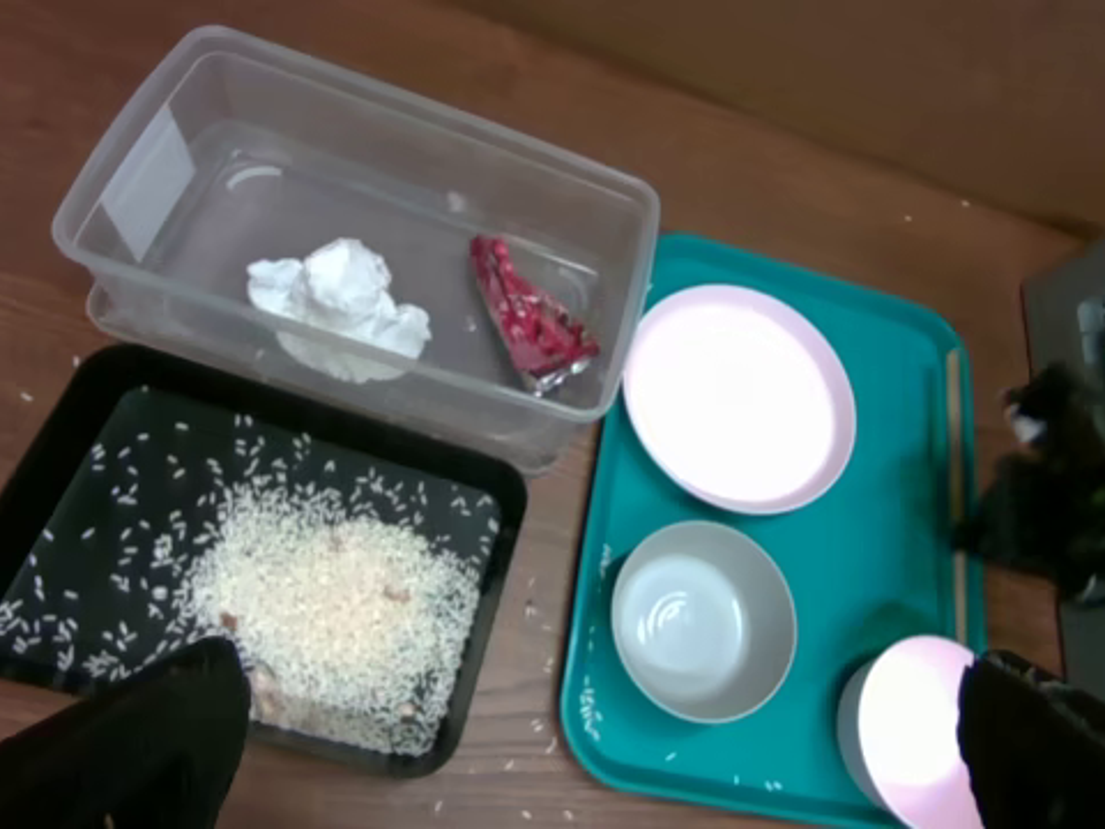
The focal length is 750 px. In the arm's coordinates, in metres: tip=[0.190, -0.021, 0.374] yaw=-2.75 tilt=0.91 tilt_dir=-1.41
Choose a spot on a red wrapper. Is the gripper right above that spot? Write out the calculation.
Red wrapper: at (551, 344)
Where the gripper would land: (413, 729)
Offset right in the image ≈ 0.063 m
Offset up in the image ≈ 0.245 m
Image right, in the arm's axes = (cos(yaw), sin(yaw)) = (cos(-2.75), sin(-2.75)) = (-0.924, -0.382)
Image up, in the arm's axes = (-sin(yaw), cos(yaw)) = (0.382, -0.924)
Move = offset right × image right + offset up × image up = 0.063 × (-0.924, -0.382) + 0.245 × (0.382, -0.924) = (0.035, -0.250) m
Goal = tip + move = (0.190, -0.021) + (0.035, -0.250) = (0.225, -0.271) m
Length of the move = √(0.035² + (-0.250)²) = 0.252 m
Lined up (within 0.02 m)? 0.252 ≥ 0.02, so no
